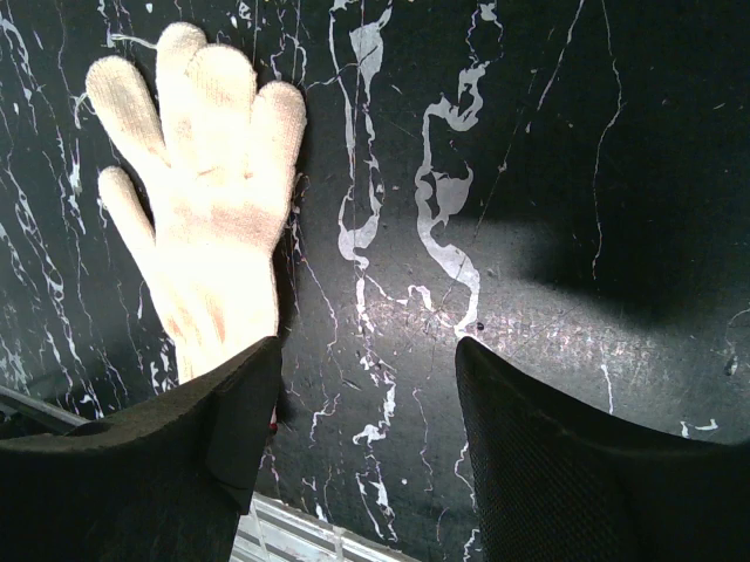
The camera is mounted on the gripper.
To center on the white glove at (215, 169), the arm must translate left.
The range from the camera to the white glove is 9 inches.
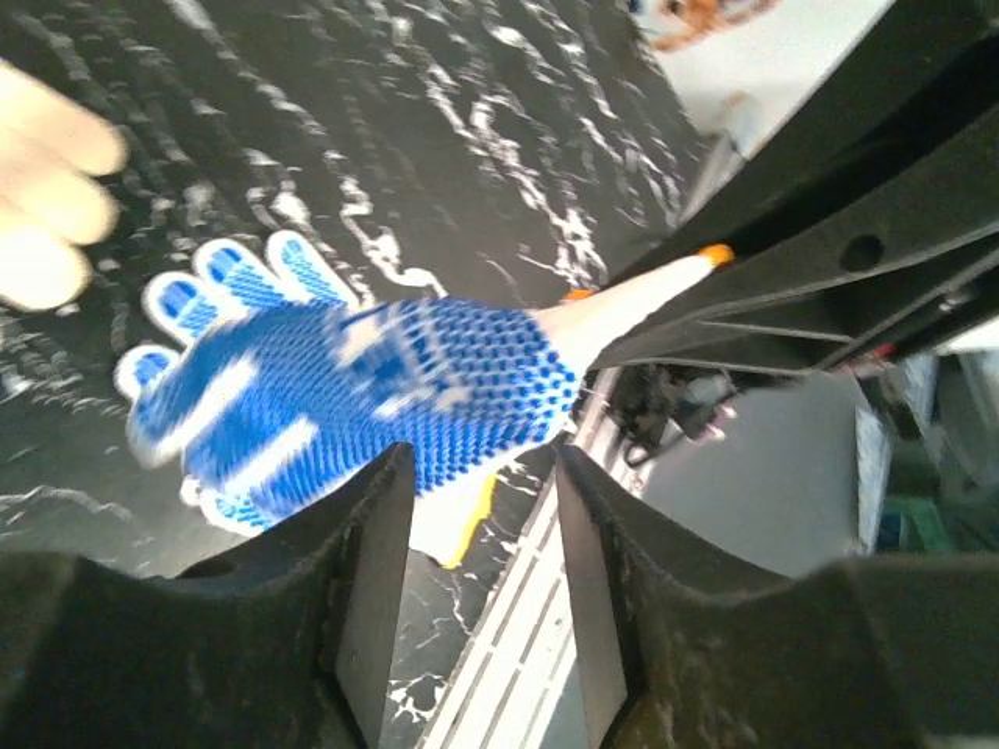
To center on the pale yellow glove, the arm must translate left.
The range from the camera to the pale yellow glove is 10 inches.
